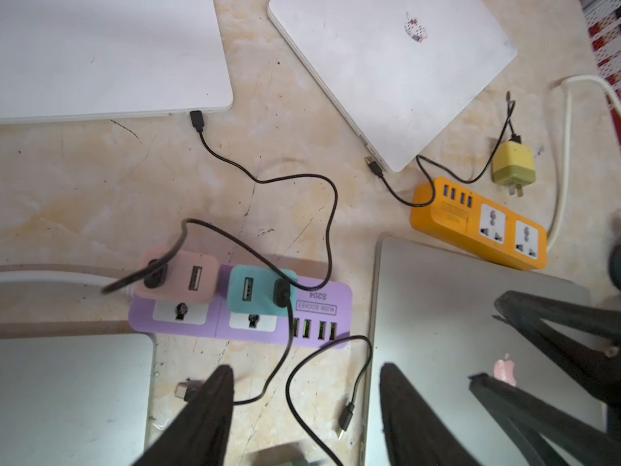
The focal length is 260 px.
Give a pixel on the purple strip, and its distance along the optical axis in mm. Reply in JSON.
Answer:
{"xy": [218, 321], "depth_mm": 181}

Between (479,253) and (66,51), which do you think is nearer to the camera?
(66,51)

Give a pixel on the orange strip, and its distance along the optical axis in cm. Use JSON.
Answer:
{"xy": [448, 217], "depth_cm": 26.4}

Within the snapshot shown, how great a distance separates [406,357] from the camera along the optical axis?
0.243 metres

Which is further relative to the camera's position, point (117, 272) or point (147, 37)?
point (147, 37)

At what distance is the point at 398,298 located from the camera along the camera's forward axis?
25.1 cm

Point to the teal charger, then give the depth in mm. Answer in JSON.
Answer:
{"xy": [257, 292], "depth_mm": 149}

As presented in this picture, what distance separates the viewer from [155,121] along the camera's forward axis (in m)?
0.219

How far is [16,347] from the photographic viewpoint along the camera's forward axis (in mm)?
158

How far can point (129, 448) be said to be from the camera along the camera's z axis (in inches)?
6.68

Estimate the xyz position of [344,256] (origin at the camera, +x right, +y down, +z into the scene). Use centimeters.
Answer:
(3.3, 2.2, 25.4)

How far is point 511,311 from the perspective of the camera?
14.1 centimetres

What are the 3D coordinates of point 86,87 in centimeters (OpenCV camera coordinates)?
(-17.2, -10.4, 19.5)

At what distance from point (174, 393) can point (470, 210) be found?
1.013 ft

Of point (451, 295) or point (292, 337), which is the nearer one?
point (292, 337)

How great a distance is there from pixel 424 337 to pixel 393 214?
0.116m

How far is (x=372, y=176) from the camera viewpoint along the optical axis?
11.00 inches

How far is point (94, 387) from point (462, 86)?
0.450m

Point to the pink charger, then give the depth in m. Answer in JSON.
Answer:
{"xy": [178, 278], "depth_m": 0.138}

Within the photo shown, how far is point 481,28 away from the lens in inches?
14.15

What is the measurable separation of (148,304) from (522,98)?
515 millimetres
